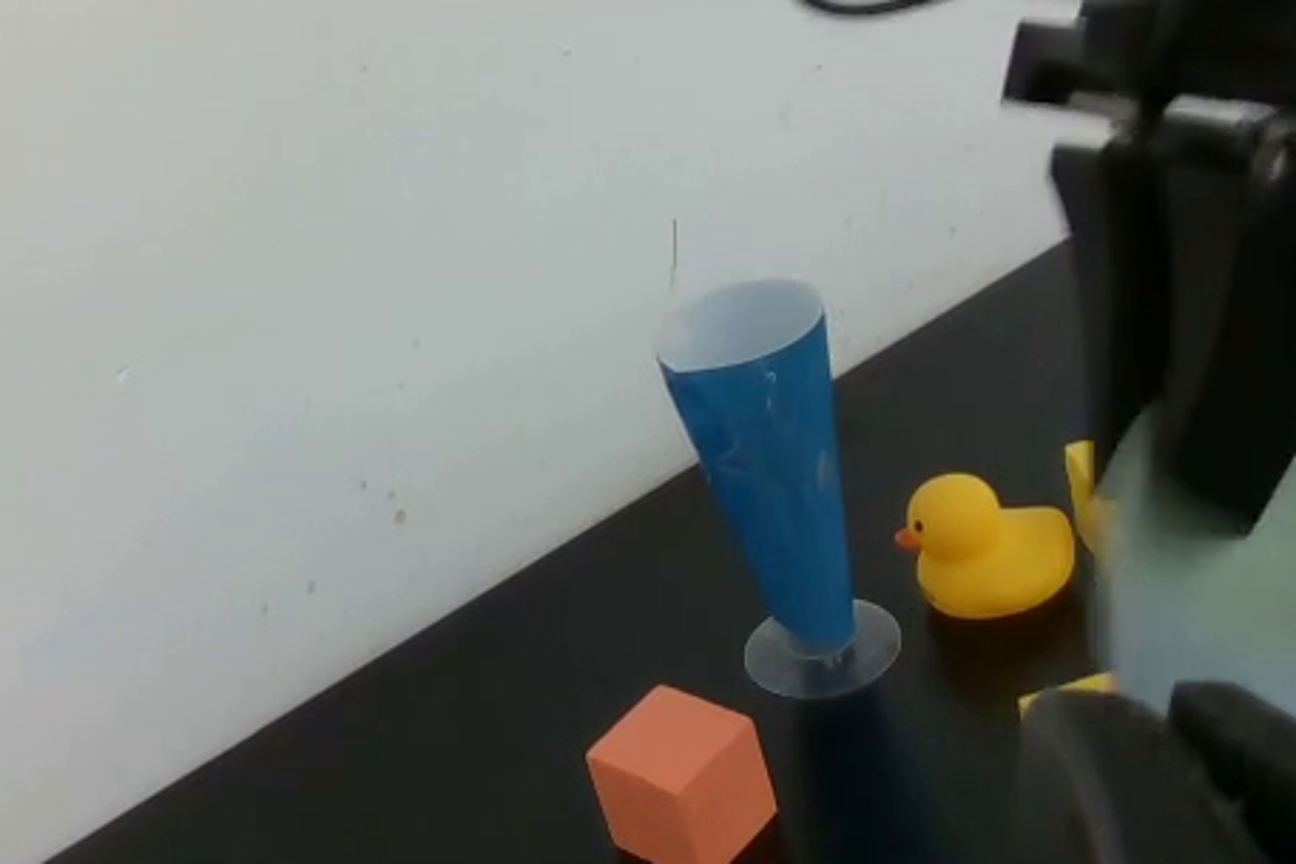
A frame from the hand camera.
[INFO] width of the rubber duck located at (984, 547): 5.4 centimeters
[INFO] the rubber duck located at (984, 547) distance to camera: 57.7 centimeters
